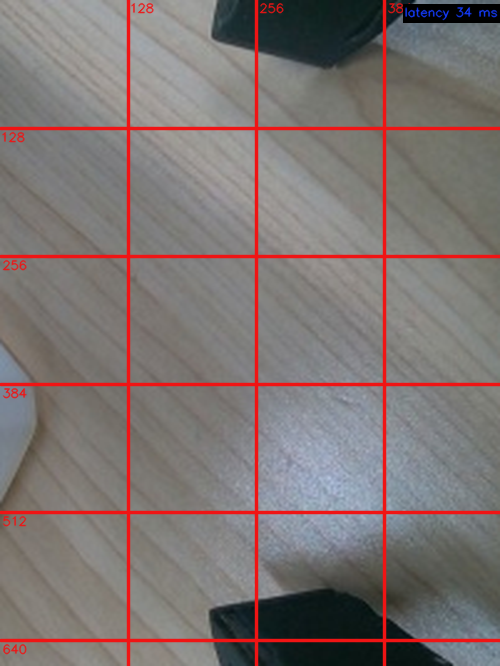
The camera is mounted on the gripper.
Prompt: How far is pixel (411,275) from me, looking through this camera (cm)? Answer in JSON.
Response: {"estimate_cm": 9.4}

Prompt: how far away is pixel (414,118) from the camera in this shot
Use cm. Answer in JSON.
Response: {"estimate_cm": 9.6}

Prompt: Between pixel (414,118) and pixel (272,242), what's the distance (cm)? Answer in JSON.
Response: {"estimate_cm": 3.3}

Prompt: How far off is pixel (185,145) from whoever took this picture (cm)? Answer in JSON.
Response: {"estimate_cm": 11.3}

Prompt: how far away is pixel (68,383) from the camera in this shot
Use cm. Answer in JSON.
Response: {"estimate_cm": 11.9}

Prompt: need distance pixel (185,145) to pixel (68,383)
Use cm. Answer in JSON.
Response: {"estimate_cm": 5.7}

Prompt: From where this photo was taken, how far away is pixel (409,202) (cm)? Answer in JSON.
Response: {"estimate_cm": 9.6}

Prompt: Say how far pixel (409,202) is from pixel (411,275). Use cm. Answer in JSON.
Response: {"estimate_cm": 1.3}

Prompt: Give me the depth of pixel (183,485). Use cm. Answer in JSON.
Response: {"estimate_cm": 10.7}

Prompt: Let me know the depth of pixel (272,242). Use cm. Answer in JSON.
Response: {"estimate_cm": 10.4}

